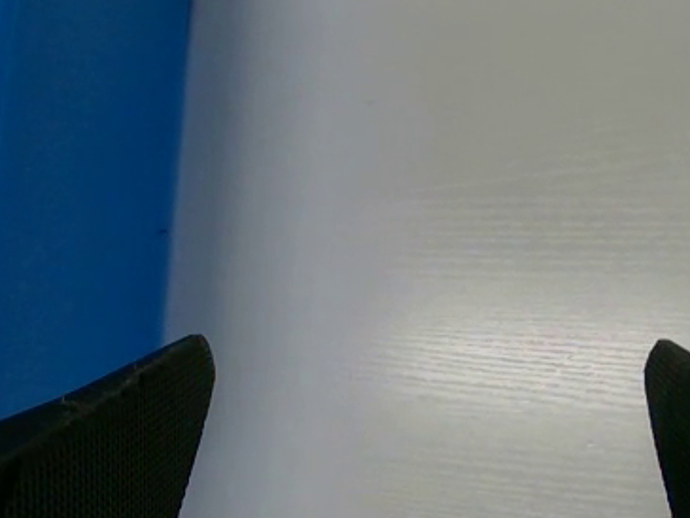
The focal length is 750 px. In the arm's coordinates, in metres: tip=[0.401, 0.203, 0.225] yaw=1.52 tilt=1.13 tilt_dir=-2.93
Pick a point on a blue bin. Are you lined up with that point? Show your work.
Blue bin: at (4, 218)
Spot straight below the gripper: (671, 381)
Gap right in the image ≈ -0.275 m
Gap up in the image ≈ 0.075 m
Image right, in the arm's axes = (cos(yaw), sin(yaw)) = (cos(1.52), sin(1.52)) = (0.051, 0.999)
Image up, in the arm's axes = (-sin(yaw), cos(yaw)) = (-0.999, 0.051)
Move = gap right × image right + gap up × image up = -0.275 × (0.051, 0.999) + 0.075 × (-0.999, 0.051) = (-0.089, -0.271) m
New position = tip + move = (0.401, 0.203) + (-0.089, -0.271) = (0.312, -0.068) m
Length of the move = √((-0.089)² + (-0.271)²) = 0.285 m
Lined up (within 0.02 m)? 0.285 ≥ 0.02, so no
